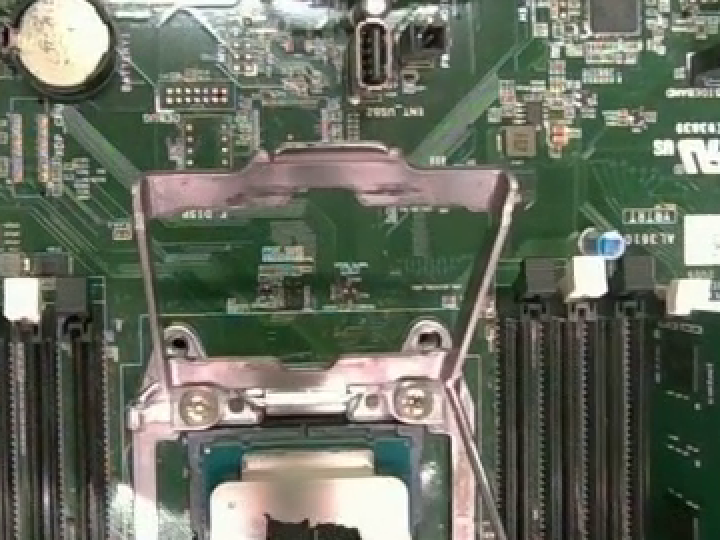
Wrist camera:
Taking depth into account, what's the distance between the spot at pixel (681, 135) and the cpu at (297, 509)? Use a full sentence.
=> distance from the spot at pixel (681, 135) to the cpu at (297, 509) is roughly 12.2 cm
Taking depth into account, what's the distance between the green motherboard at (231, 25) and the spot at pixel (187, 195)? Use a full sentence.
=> distance from the green motherboard at (231, 25) to the spot at pixel (187, 195) is roughly 6.5 cm
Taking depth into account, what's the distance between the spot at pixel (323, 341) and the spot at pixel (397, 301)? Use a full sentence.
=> distance from the spot at pixel (323, 341) to the spot at pixel (397, 301) is roughly 1.9 cm
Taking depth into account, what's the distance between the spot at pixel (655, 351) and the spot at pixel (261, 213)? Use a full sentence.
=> distance from the spot at pixel (655, 351) to the spot at pixel (261, 213) is roughly 9.2 cm
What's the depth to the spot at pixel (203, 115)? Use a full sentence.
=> The distance between the lens and the spot at pixel (203, 115) is 17.3 cm.
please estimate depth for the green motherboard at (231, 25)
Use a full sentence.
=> Looking through the camera, the green motherboard at (231, 25) is about 17.4 cm away.
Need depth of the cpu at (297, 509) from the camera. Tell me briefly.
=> The cpu at (297, 509) sits 16.9 cm from the camera.
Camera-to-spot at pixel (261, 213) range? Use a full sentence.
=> The camera's distance to the spot at pixel (261, 213) comes out to 17.3 cm.
